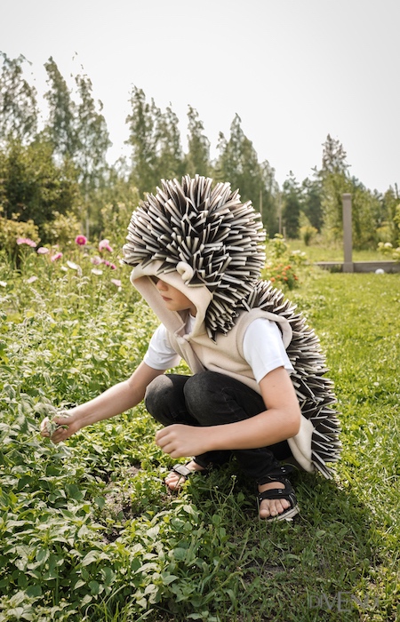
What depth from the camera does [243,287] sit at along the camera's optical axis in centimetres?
194

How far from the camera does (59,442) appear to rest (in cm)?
224

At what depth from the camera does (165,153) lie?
2086cm

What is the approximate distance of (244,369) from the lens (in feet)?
6.92

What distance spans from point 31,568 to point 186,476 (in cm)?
86

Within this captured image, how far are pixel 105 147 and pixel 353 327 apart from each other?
23.0 meters

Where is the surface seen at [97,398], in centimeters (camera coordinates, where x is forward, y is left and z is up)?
(231, 41, -35)

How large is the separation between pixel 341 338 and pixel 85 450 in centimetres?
291

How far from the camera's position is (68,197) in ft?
43.7

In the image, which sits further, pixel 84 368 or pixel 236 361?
pixel 84 368

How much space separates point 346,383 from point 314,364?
147 centimetres

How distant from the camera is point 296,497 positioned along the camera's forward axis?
7.23 ft

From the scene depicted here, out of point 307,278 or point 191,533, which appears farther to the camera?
point 307,278

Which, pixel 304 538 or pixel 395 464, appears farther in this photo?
pixel 395 464

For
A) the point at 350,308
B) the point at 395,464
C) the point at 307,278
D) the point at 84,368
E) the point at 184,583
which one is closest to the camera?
the point at 184,583

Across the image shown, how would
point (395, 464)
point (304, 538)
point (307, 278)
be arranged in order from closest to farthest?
point (304, 538) → point (395, 464) → point (307, 278)

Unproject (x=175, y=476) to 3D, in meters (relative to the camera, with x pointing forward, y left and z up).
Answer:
(2.37, 0.10, -0.68)

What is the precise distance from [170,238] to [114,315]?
2820 millimetres

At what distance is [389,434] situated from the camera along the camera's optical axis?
9.16 ft

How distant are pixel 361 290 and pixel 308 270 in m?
2.49

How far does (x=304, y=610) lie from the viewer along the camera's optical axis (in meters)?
1.65

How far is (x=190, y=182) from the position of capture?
1971 mm

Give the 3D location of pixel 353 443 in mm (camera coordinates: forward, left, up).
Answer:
(2746, -731, -633)
